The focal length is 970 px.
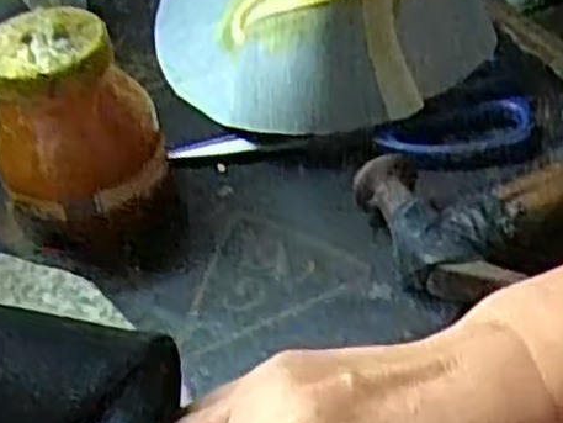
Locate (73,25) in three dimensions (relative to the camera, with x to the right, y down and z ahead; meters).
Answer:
(-0.088, -0.079, 0.423)

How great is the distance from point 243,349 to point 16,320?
0.124m

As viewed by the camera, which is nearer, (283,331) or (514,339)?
(514,339)

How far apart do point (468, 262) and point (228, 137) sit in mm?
167

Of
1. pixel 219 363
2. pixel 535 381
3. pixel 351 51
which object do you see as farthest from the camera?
pixel 351 51

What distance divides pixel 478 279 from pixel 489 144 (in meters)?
0.108

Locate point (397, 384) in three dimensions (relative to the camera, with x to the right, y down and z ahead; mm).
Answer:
(34, 50, 280)

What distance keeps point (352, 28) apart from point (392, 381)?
0.224m

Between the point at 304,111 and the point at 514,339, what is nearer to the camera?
the point at 514,339

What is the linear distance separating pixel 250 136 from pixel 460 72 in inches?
4.76

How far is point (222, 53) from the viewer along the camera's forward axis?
553 millimetres

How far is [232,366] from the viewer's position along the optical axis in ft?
1.280

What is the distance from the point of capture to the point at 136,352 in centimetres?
29.8

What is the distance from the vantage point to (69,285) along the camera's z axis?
16.18 inches

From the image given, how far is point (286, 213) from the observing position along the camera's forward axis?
45.6 cm

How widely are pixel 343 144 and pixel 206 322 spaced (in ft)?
0.390

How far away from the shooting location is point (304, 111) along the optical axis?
1.540 ft

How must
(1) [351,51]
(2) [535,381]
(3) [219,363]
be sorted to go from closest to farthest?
(2) [535,381]
(3) [219,363]
(1) [351,51]

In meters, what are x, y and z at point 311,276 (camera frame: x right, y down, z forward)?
(0.013, 0.028, 0.417)

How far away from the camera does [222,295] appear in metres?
0.424

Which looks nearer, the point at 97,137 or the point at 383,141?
the point at 97,137

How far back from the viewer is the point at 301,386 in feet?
0.903

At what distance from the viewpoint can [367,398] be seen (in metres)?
0.273
